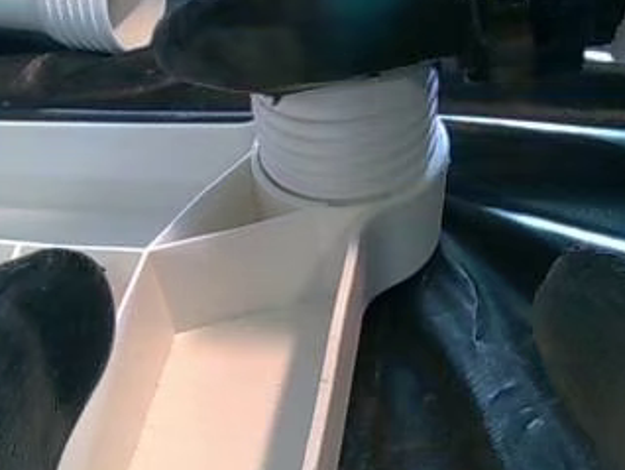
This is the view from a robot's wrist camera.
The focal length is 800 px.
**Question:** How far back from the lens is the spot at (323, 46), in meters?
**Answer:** 0.171

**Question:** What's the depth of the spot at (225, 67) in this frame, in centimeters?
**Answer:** 18.1

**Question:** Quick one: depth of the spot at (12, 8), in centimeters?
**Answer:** 33.1

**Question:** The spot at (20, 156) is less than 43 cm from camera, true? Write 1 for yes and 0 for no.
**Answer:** 1

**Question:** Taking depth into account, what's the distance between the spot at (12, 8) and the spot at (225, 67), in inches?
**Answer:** 7.6

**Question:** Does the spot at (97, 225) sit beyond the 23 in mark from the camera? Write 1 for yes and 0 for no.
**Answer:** 0

